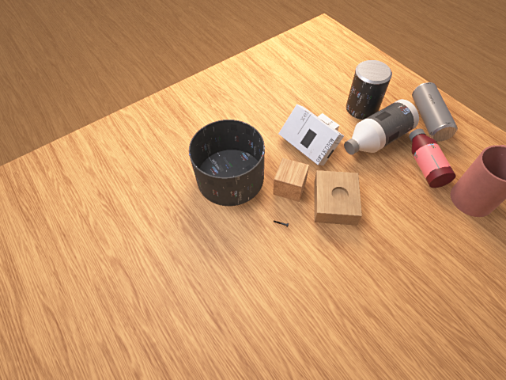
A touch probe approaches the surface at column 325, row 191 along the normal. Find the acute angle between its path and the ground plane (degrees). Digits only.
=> 90
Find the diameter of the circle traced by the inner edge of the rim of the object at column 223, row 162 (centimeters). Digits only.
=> 13.4
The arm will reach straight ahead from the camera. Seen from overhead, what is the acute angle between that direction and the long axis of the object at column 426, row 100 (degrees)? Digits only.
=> 2
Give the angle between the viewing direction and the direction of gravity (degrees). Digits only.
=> 33
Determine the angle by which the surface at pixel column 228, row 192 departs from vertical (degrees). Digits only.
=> 1
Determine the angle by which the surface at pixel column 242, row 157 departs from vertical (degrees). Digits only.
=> 90
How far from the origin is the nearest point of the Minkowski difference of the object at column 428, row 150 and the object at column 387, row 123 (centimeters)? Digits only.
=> 0.6
